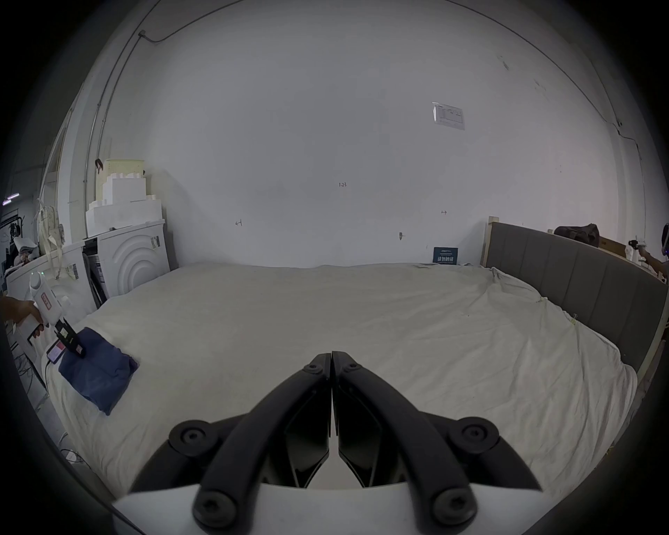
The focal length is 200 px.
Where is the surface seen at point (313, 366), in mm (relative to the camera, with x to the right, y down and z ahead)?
(-10, 48, 88)

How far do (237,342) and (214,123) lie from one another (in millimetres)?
1348

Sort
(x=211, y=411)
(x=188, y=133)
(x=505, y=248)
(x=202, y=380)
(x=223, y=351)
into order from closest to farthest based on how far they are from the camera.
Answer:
(x=211, y=411)
(x=202, y=380)
(x=223, y=351)
(x=505, y=248)
(x=188, y=133)

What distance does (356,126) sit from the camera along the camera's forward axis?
0.928m

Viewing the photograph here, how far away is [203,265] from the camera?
1106 mm

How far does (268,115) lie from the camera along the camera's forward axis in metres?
0.909

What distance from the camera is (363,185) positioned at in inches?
40.61

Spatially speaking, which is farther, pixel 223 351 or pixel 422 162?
pixel 422 162

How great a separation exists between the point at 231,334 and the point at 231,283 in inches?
16.60

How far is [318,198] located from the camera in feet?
3.490

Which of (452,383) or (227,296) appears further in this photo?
(227,296)

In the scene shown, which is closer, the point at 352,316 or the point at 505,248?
the point at 352,316

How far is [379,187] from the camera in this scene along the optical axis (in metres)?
1.031

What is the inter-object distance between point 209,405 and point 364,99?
143.3 centimetres

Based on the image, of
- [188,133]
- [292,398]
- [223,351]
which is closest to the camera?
[292,398]

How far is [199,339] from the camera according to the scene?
0.443m

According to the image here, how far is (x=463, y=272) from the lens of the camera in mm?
911

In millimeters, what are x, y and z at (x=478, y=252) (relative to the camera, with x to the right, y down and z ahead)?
(968, -103, 1106)

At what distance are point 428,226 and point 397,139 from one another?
0.547 meters

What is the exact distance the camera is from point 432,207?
3.429 feet

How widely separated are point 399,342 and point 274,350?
0.312 meters

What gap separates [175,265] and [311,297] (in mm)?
1281

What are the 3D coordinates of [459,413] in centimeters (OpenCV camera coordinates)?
(22.9, 26.7, 25.2)
